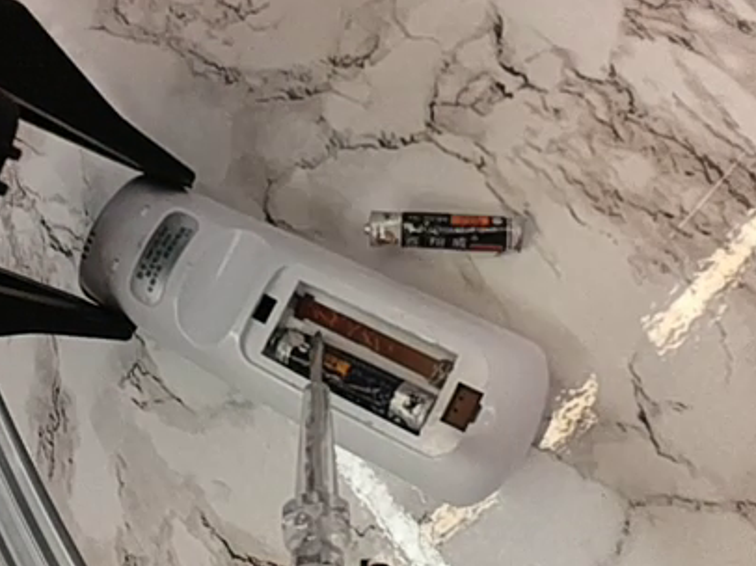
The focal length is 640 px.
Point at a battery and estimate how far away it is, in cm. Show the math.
Position in the image: (477, 233)
Opposite edges: (365, 228), (522, 235)
Apparent size = √((522 - 365)² + (235 - 228)²) = 157 px
Actual size ≈ 4.4 cm
Distance from the camera = focal length × actual size / apparent size = 640 × 4.4 / 157 = 17.9 cm
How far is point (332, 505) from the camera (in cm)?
10.7
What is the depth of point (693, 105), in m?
0.152
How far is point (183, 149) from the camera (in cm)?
23.6
